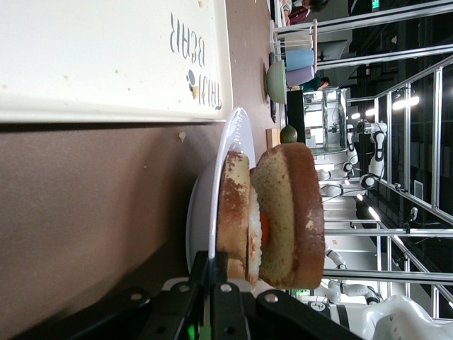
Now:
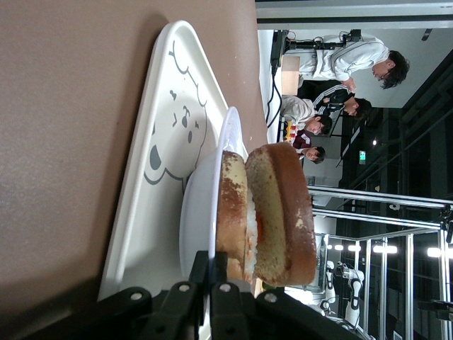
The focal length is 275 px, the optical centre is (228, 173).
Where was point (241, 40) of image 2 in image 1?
out of view
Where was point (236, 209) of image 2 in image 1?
moved
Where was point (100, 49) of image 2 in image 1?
out of view
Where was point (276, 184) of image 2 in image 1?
moved
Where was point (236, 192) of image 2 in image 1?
moved
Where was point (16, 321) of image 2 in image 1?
moved
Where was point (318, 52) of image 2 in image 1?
out of view
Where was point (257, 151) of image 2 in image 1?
moved
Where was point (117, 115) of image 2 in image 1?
out of view
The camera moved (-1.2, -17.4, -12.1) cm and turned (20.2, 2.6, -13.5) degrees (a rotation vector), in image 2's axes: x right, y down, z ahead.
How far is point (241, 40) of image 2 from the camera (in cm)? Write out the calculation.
Match in image 1: out of view, so can't triangulate
Estimated depth ≈ 40.4 cm
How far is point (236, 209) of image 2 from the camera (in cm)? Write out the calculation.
Match in image 1: it moved, so can't triangulate
Estimated depth ≈ 16.7 cm
